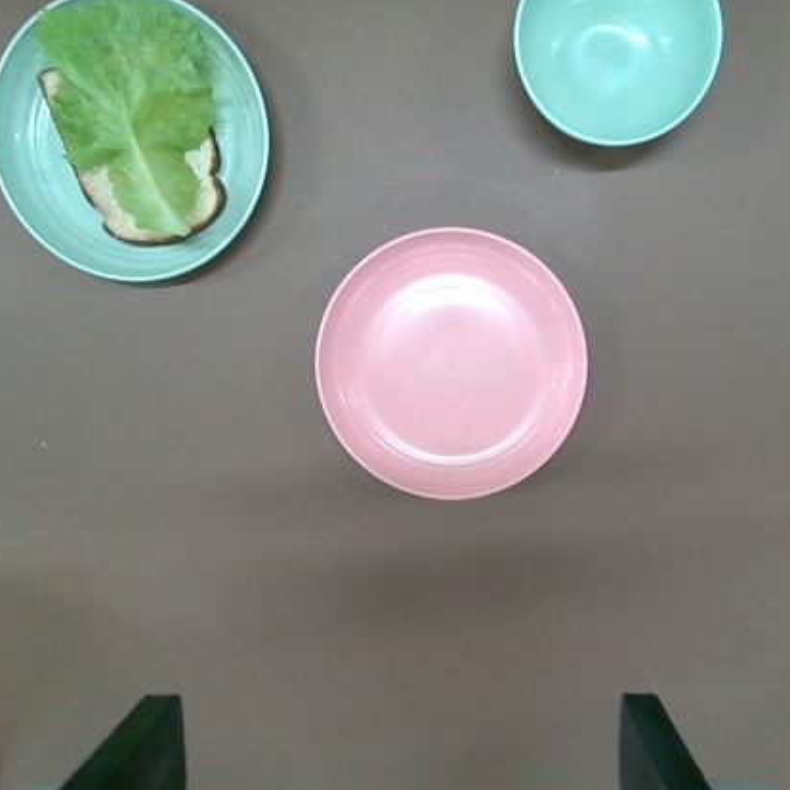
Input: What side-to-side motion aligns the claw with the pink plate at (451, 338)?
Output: 1.0 cm to the right
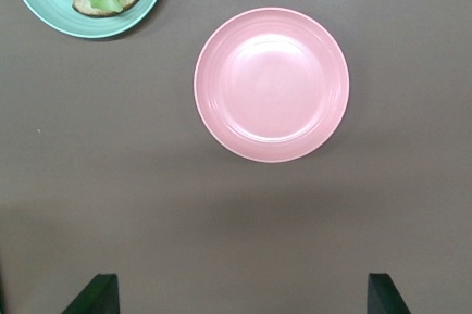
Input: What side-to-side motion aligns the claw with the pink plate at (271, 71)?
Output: 1.0 cm to the right
